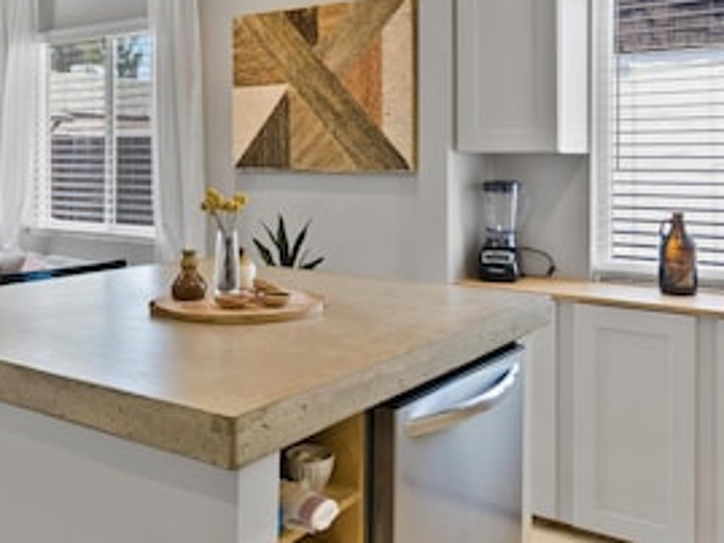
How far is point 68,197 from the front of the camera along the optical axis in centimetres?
530

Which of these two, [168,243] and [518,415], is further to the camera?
[168,243]

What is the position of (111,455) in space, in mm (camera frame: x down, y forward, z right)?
(287, 1359, -401)

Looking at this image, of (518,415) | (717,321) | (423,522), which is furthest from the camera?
(717,321)

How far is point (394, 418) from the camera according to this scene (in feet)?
5.20

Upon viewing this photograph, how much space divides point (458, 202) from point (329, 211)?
74 cm

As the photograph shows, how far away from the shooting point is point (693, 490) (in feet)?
9.85

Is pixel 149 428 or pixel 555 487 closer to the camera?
pixel 149 428

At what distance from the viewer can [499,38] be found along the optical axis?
3311mm

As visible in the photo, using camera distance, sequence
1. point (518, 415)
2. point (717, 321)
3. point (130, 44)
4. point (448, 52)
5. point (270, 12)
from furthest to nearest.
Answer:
point (130, 44), point (270, 12), point (448, 52), point (717, 321), point (518, 415)

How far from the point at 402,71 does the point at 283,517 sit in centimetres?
246

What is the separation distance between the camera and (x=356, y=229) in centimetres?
392

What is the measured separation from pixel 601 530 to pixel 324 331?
6.23 ft

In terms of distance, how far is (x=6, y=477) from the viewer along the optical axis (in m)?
1.52

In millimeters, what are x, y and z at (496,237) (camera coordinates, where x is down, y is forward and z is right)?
(-156, 3580, 561)

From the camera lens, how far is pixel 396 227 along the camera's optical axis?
378cm

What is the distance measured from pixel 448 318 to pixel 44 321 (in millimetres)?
870

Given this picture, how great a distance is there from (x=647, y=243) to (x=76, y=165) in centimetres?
353

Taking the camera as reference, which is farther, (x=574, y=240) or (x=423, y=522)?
(x=574, y=240)

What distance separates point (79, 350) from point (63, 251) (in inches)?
160

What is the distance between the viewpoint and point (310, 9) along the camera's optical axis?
387 cm

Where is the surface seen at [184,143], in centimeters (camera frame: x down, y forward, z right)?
(-69, 439, -96)

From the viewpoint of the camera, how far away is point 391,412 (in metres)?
1.59
